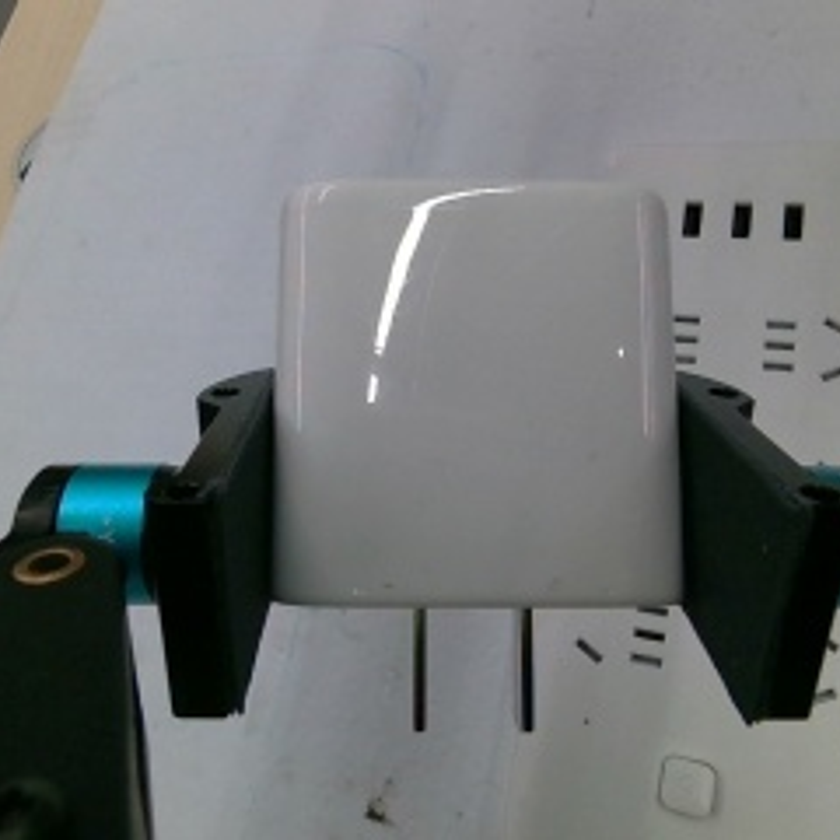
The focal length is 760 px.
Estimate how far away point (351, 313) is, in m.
0.082
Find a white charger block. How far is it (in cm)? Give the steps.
Location: (477, 393)
Edge pixels: (278, 393), (673, 393)
Size in pixels = 673 - 278 = 395 px
Real size: about 4.3 cm
Depth = focal length * real size / size in pixels = 760 * 4.3 / 395 = 8.3 cm
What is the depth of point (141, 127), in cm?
36.3
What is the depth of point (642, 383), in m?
0.081
